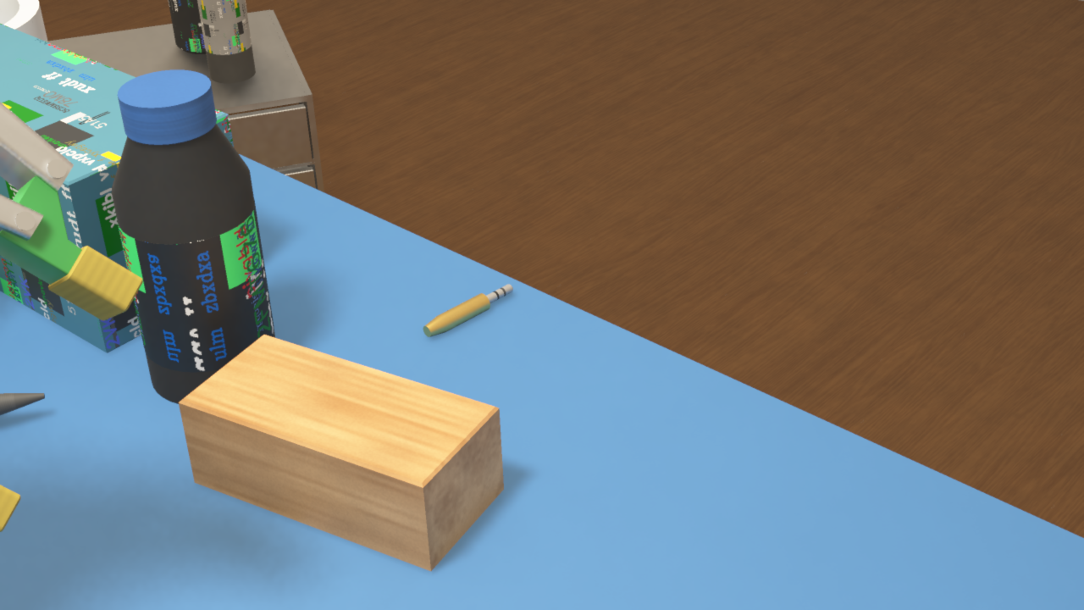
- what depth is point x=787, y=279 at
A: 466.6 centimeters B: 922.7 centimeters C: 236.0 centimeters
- C
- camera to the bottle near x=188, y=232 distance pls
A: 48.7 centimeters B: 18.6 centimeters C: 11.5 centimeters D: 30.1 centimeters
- A
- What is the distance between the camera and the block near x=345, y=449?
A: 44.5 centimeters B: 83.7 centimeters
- A
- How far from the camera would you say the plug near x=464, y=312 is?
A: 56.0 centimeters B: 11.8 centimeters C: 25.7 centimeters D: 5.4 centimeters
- A
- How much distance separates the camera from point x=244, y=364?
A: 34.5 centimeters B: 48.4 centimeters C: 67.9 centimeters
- B
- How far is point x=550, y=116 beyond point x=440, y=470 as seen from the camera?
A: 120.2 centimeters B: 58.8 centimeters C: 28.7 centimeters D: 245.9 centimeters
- D
